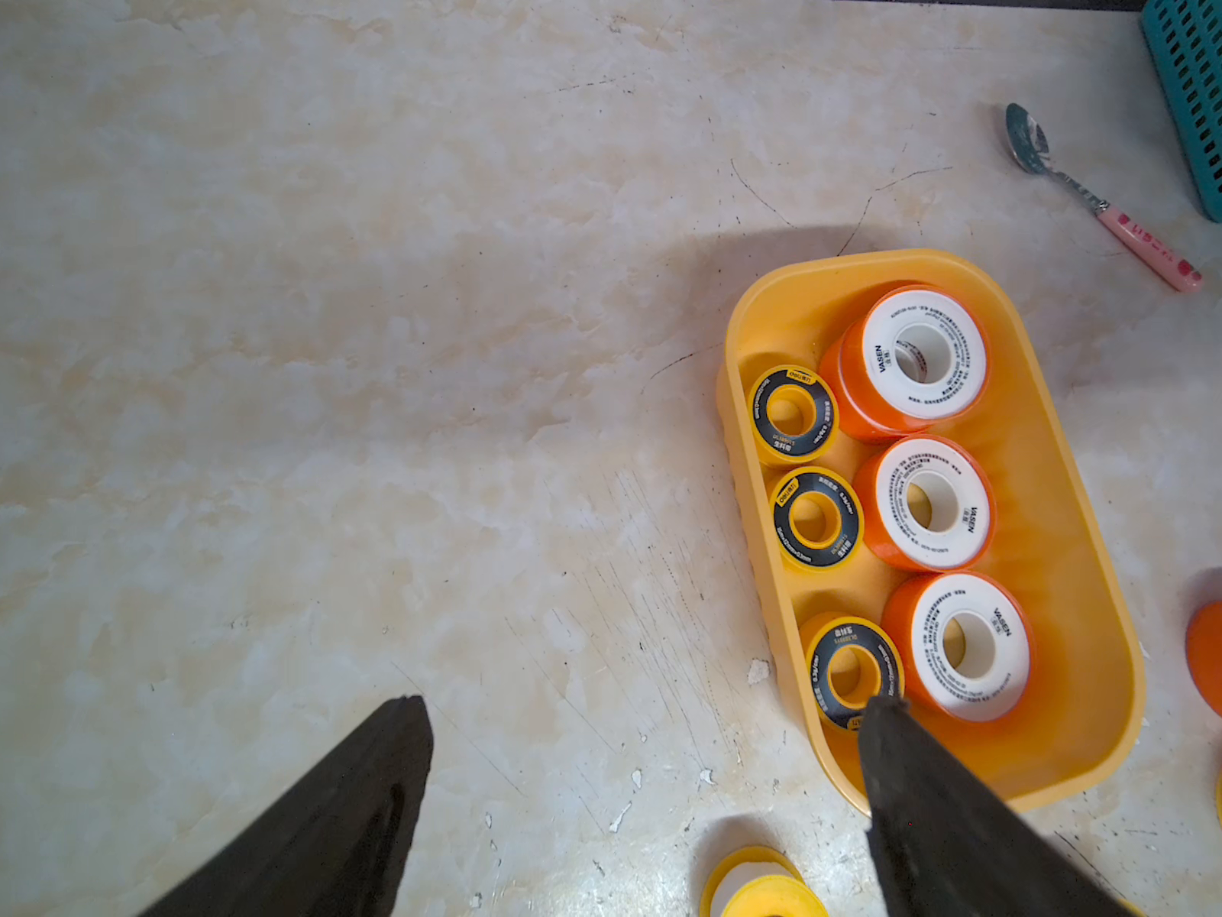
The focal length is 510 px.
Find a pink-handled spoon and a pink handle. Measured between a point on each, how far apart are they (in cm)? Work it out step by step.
Pink-handled spoon: at (1026, 135), depth: about 36.0 cm
Pink handle: at (1173, 269), depth: about 35.0 cm
Offset in the image plane: about 13.1 cm
Depth offset = 36.0 - 35.0 = 1.0 cm
Total distance = sqrt(offset in the image plane^2 + depth offset^2) = sqrt(13.1^2 + 1.0^2) = 13.1 cm
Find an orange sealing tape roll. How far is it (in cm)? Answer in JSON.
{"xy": [924, 491], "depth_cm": 29.2}
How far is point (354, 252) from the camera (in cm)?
30.5
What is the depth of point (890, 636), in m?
0.27
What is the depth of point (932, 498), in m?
0.29
